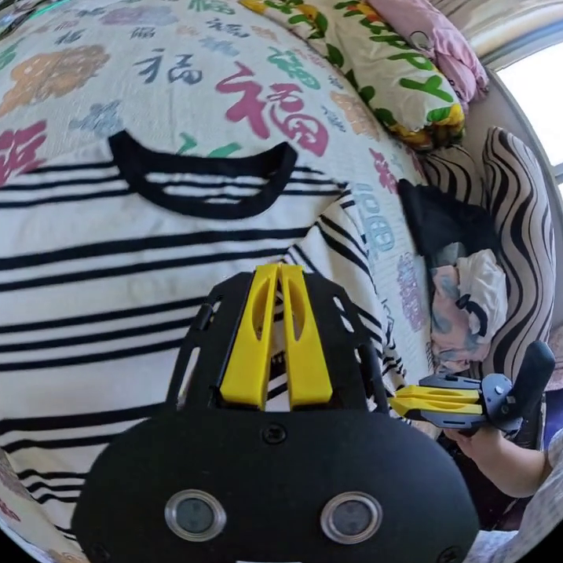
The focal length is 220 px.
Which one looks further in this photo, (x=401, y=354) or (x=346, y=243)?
(x=401, y=354)

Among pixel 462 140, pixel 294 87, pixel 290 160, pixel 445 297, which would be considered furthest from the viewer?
pixel 462 140

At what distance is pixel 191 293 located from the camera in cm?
20.4

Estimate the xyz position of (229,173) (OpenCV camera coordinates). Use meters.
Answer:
(-0.064, -0.130, 0.244)

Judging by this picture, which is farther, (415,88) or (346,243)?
(415,88)

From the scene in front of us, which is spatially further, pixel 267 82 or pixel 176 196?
pixel 267 82

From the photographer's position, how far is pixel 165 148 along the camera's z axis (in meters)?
0.210

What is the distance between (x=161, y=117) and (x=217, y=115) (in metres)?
0.083

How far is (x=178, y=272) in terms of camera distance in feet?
0.659

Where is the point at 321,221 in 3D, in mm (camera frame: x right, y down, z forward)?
(57, -85, 302)

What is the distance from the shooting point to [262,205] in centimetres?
26.1

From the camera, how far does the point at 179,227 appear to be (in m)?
0.206

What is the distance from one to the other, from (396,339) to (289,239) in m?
0.281

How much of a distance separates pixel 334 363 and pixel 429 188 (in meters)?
0.736

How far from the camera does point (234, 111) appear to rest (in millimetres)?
270

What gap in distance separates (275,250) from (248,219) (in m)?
0.049

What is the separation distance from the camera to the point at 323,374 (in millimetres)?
70

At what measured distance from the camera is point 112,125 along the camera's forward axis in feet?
0.580

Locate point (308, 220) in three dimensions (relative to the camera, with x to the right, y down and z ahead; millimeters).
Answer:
(39, -85, 299)

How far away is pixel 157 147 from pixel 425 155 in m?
0.946

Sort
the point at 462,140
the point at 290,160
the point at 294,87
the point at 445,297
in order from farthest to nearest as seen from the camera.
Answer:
the point at 462,140, the point at 445,297, the point at 294,87, the point at 290,160

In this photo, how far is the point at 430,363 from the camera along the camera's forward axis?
1.513ft

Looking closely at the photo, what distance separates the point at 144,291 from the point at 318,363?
0.583 ft
